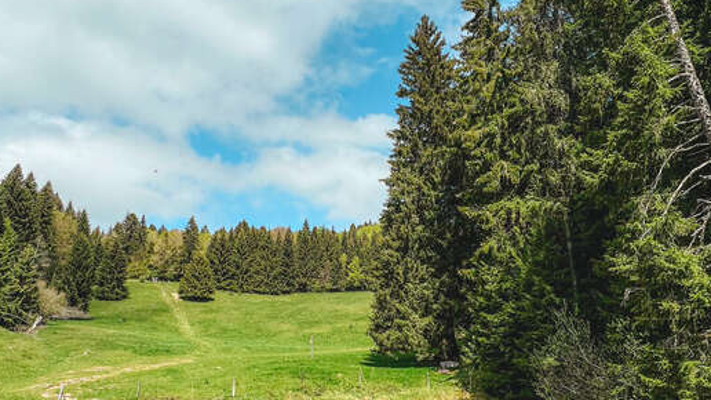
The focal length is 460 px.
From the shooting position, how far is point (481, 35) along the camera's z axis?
23.8m

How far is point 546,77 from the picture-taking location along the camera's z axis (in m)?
17.8

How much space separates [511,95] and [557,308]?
10001 mm

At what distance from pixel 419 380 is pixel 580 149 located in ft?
54.2

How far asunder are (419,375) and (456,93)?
17.8 m

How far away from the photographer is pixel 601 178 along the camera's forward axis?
43.3 ft

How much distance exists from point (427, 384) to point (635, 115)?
58.8ft

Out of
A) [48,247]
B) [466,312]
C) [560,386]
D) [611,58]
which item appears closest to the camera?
[611,58]

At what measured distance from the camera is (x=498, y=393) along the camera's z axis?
21164 mm

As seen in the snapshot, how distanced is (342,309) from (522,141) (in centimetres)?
5781

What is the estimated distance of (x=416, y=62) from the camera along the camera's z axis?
3373cm

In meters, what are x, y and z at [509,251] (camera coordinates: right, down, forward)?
(6.67, 2.25, 19.77)

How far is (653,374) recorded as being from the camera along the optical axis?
39.3ft

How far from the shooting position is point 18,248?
55.1m

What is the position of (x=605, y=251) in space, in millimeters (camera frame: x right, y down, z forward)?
(9000, 1871, 16401)

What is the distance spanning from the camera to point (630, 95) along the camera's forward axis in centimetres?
1161

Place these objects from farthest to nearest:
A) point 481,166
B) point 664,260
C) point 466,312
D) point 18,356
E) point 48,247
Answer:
point 48,247, point 18,356, point 466,312, point 481,166, point 664,260

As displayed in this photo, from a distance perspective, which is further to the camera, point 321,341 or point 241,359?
point 321,341

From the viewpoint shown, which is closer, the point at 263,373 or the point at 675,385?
the point at 675,385

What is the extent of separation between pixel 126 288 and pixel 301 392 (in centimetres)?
6509

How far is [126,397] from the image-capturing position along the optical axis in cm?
2415

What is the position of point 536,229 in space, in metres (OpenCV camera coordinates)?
(7.43, 1.23, 18.71)

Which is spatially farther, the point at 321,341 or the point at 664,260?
the point at 321,341
